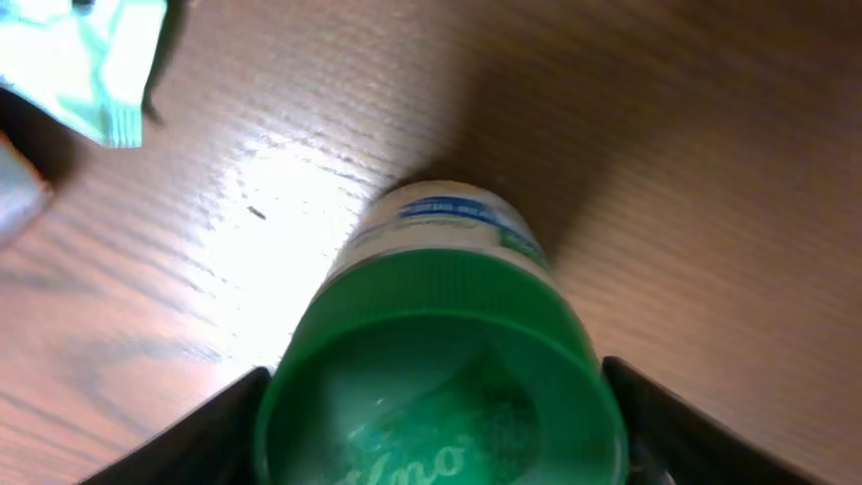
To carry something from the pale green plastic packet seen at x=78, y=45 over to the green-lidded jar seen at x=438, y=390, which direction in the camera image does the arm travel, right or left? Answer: Right.
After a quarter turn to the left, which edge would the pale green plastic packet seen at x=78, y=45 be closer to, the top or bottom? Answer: Bottom.
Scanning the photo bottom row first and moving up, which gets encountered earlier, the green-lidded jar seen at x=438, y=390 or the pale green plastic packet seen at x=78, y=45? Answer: The green-lidded jar.
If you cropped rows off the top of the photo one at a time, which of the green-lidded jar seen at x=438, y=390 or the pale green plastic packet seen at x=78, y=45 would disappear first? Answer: The pale green plastic packet.
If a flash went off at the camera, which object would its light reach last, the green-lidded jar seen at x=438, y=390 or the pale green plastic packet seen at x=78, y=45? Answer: The pale green plastic packet.
